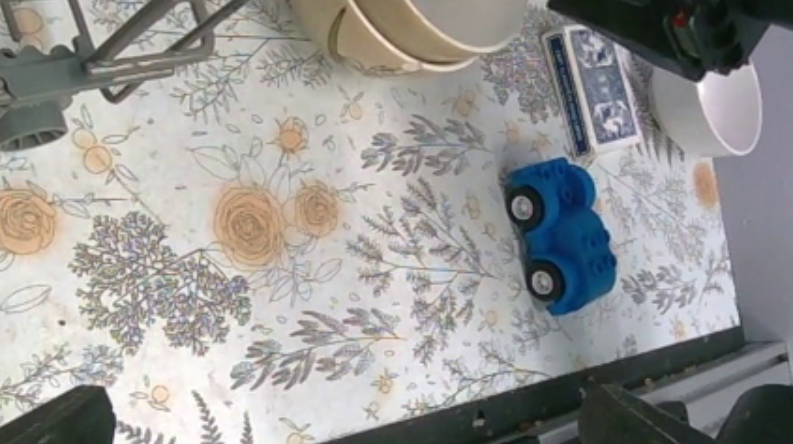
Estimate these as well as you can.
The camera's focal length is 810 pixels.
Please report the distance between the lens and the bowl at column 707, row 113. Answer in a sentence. The camera is 25.5 inches from the bowl at column 707, row 113.
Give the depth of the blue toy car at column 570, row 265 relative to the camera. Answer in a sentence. The depth is 19.4 inches.
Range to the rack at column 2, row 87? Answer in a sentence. It's about 9.1 inches away.
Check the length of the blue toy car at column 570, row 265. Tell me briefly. About 3.6 inches.
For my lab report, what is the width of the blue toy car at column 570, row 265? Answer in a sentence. It's about 2.0 inches across.
